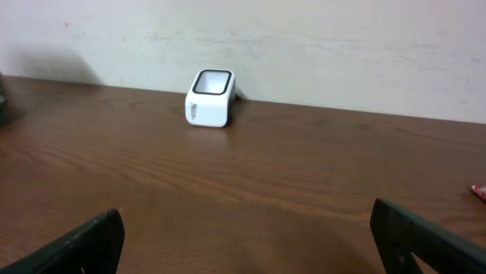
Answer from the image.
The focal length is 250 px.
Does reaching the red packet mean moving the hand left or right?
Right.
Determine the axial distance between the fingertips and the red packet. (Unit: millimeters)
211 mm.
